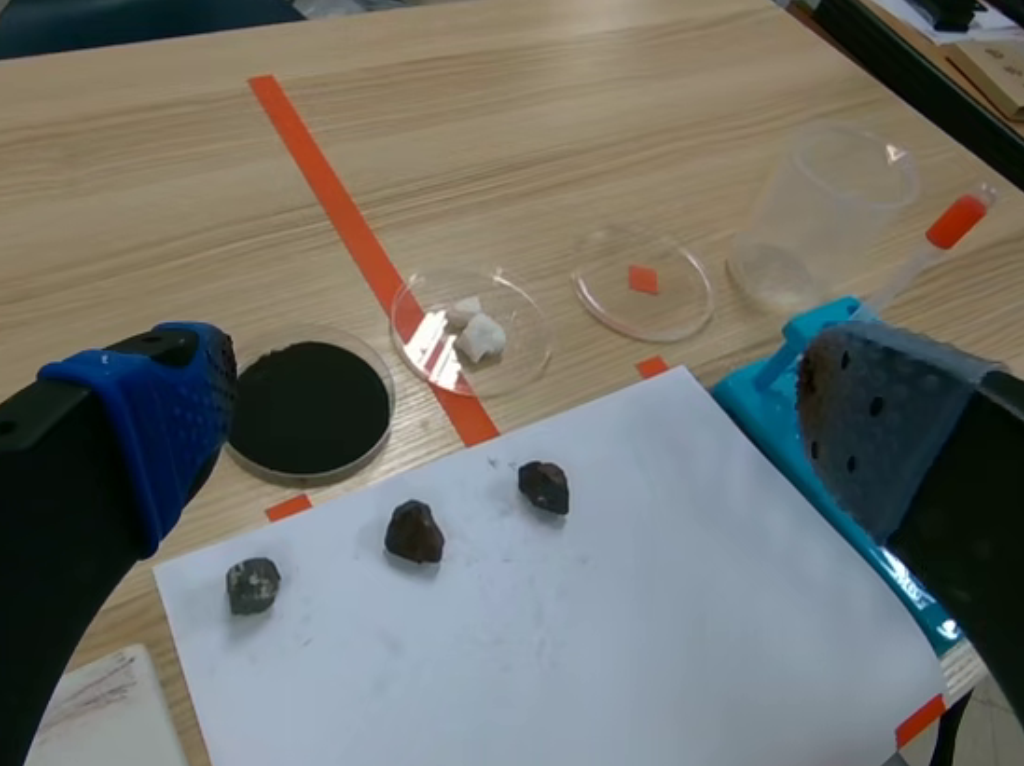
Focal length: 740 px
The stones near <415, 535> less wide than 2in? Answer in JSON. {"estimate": true}
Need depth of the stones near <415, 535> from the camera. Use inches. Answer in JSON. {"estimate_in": 13}
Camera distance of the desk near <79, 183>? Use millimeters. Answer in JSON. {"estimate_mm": 435}
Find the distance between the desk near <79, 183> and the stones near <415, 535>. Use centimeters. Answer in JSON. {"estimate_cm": 30}
